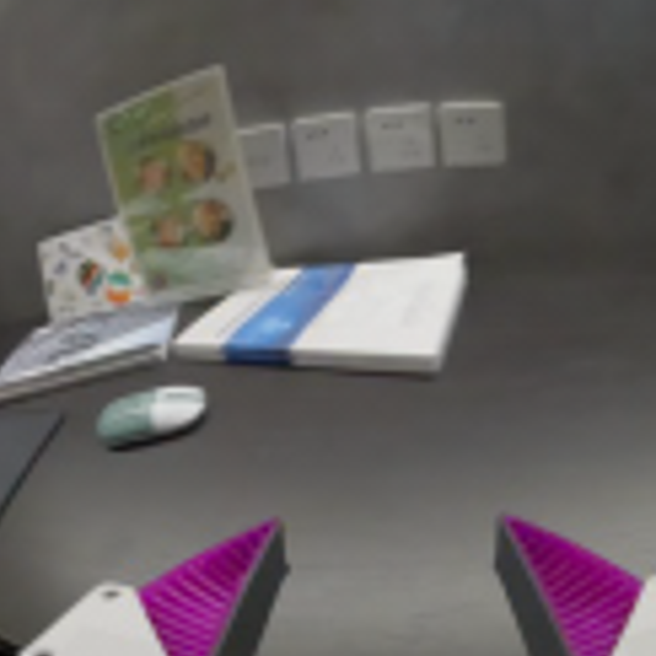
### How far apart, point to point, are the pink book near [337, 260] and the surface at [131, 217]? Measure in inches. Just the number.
Pink book not found.

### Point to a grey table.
[583, 416]

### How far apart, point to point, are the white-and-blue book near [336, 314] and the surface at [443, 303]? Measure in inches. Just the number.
4.6

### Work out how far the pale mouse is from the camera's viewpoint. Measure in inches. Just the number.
15.3

